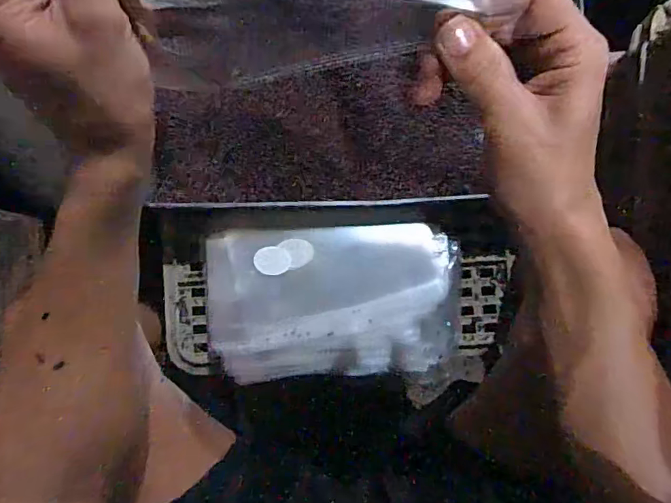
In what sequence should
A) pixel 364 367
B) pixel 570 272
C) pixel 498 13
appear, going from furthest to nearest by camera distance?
1. pixel 364 367
2. pixel 570 272
3. pixel 498 13

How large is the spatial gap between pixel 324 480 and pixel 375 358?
0.127 meters

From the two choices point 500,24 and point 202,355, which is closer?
point 500,24

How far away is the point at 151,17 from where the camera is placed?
0.505 m

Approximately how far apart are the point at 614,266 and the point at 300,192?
0.342 metres

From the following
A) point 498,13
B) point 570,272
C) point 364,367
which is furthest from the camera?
point 364,367

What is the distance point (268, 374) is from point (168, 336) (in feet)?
0.437

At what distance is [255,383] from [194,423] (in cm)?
9.9

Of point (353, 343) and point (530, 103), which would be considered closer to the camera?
point (530, 103)

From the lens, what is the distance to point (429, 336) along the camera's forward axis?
1.679ft

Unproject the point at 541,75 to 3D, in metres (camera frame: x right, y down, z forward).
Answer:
(0.096, -0.082, 0.229)

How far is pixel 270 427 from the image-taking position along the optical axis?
1.537ft

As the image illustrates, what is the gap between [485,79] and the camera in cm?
22.4

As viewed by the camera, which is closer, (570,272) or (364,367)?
(570,272)

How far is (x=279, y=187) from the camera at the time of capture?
540 mm

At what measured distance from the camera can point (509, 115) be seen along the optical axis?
22.7 centimetres

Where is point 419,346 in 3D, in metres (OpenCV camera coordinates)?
(0.087, 0.099, 0.509)

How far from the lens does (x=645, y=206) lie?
50.8 centimetres

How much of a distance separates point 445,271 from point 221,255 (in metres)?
0.241

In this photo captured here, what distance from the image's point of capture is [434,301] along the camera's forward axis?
0.514 metres

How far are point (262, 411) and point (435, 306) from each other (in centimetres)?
20.4

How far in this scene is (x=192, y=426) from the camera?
0.398 meters

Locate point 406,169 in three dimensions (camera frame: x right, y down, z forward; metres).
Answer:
(0.076, -0.088, 0.529)
